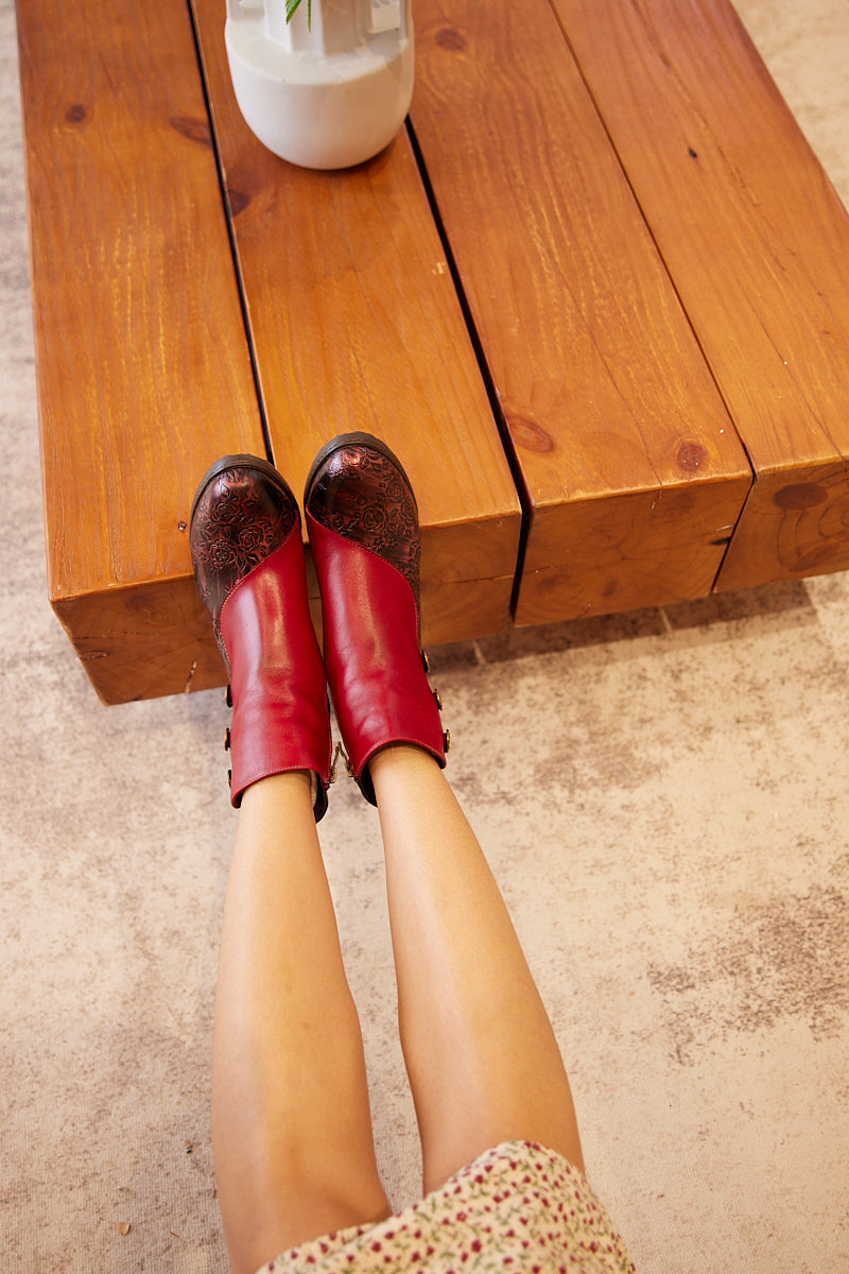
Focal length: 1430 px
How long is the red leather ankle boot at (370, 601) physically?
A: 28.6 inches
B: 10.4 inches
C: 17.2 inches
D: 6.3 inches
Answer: B
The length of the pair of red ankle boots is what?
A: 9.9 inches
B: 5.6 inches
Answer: A
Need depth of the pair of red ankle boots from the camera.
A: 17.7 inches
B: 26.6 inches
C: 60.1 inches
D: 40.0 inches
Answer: D
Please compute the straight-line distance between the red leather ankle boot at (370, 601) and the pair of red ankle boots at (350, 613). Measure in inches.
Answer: 0.7 inches
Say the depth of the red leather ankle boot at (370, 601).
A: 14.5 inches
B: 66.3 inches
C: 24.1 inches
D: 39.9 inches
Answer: D
